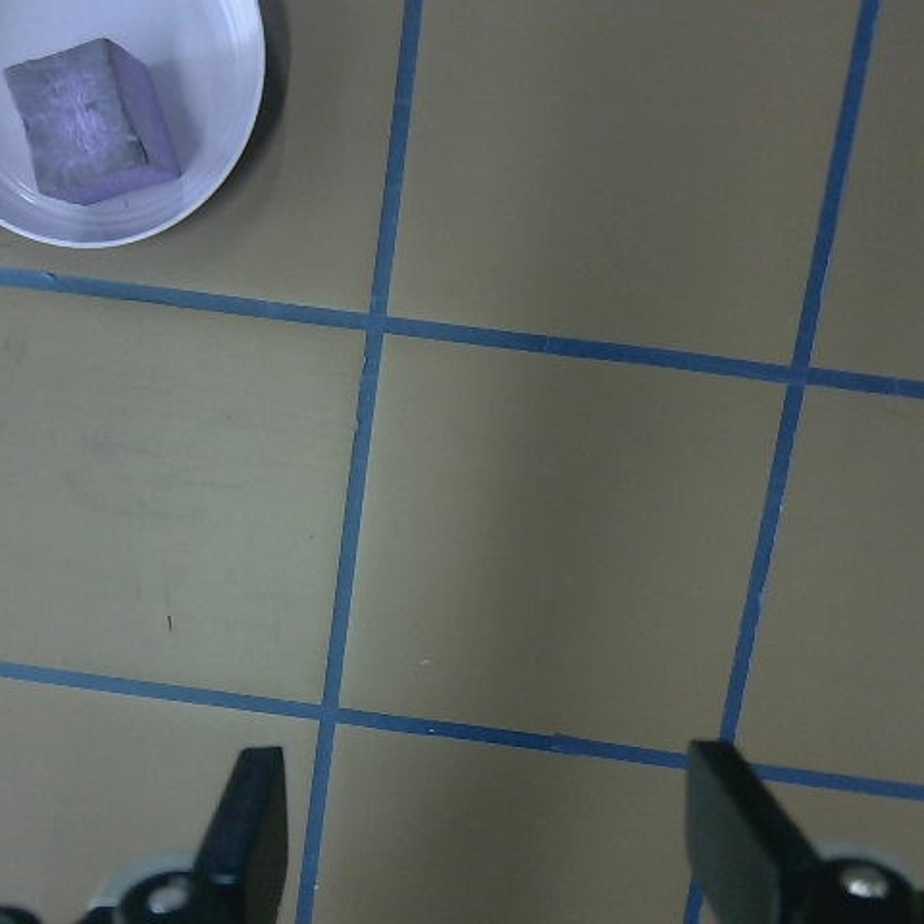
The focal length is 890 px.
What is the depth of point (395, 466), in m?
0.52
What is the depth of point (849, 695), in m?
0.53
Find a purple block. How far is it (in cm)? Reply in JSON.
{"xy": [89, 106], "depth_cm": 43.9}
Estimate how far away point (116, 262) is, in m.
0.51
